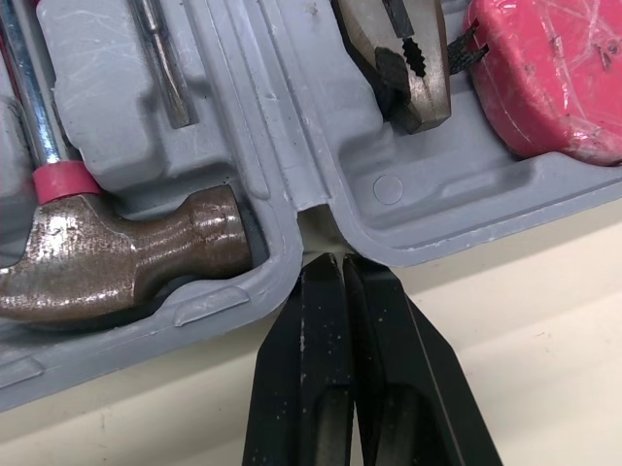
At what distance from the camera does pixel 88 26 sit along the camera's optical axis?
0.284 ft

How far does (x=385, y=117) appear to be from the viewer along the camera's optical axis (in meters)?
0.097

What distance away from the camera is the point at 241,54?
0.282 feet

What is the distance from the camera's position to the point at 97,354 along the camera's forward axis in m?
0.076

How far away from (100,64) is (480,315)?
0.118m

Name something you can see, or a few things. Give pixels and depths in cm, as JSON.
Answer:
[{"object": "hammer", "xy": [125, 261], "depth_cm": 8.0}, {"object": "pink tape measure", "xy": [544, 79], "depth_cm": 9.2}]

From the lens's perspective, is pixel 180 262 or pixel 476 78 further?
pixel 476 78

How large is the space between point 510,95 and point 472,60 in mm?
14

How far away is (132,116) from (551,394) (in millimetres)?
134

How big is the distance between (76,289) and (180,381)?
36 millimetres

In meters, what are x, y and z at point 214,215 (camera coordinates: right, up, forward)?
(-0.022, 0.005, 0.084)

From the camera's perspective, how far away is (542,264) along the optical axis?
0.112 metres

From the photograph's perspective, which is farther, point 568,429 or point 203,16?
point 568,429

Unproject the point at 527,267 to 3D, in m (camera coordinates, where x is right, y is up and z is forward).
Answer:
(0.064, -0.009, 0.111)

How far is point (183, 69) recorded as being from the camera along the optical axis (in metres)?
0.089

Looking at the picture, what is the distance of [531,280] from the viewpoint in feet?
0.365

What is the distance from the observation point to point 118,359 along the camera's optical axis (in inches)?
3.02
